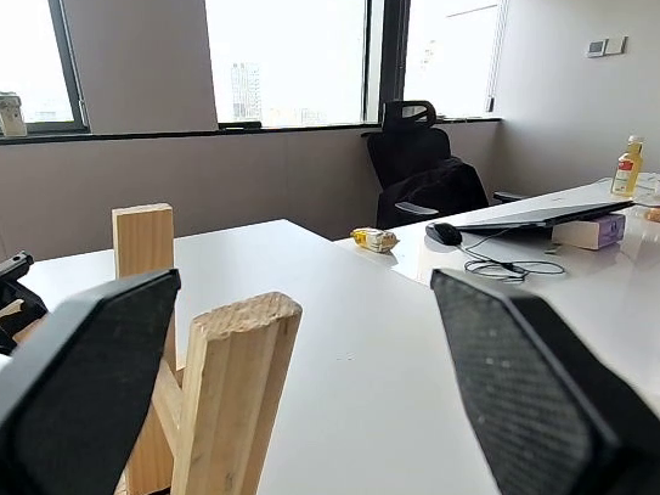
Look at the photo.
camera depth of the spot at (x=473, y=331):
8.2 centimeters.
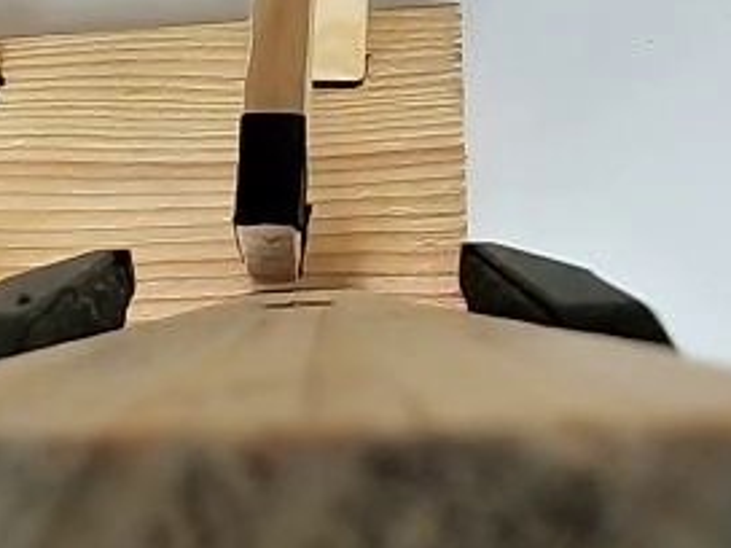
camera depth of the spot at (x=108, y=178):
21.8 centimeters.
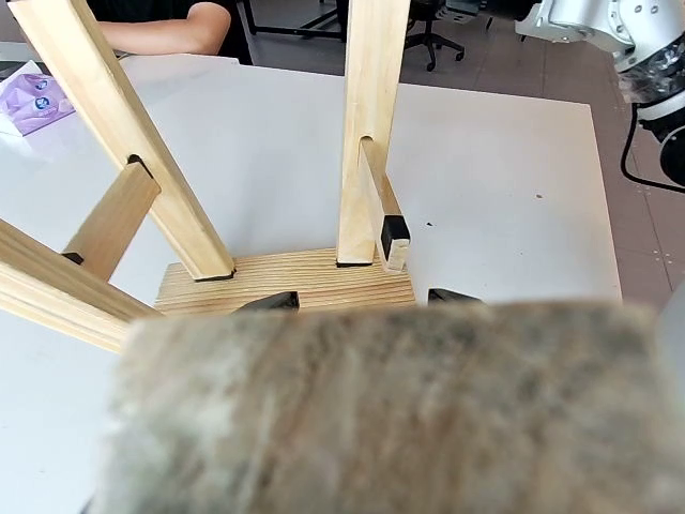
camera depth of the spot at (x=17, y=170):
48.8 centimeters.
